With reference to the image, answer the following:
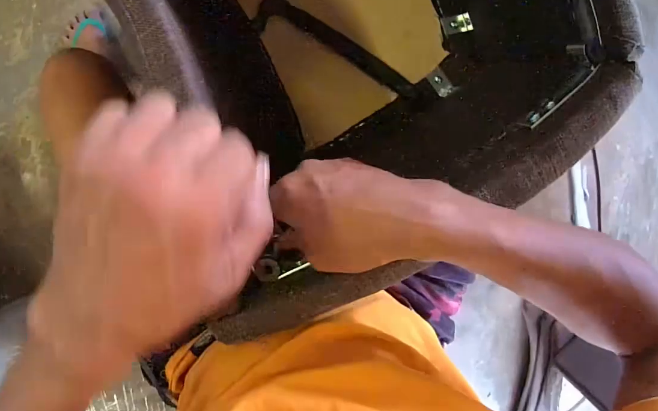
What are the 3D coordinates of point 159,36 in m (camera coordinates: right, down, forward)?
(-0.112, -0.117, 0.214)

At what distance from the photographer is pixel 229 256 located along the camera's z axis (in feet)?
0.494

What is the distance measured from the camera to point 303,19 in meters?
0.532

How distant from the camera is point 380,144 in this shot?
1.974 ft

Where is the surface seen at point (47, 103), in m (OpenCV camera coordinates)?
(-0.296, -0.115, 0.300)

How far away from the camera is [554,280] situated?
19.1cm

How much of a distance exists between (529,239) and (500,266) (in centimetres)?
2.5

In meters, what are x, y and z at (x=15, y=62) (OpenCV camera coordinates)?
(-0.751, -0.369, 0.611)

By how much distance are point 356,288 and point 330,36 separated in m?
0.419

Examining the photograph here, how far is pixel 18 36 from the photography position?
602 millimetres

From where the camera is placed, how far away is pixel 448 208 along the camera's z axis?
0.210m

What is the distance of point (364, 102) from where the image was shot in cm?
57.3

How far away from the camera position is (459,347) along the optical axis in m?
1.171

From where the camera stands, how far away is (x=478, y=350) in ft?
3.896

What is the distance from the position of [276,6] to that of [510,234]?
50.0cm

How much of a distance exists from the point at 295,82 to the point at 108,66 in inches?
11.95

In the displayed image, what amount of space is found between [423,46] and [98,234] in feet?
1.834
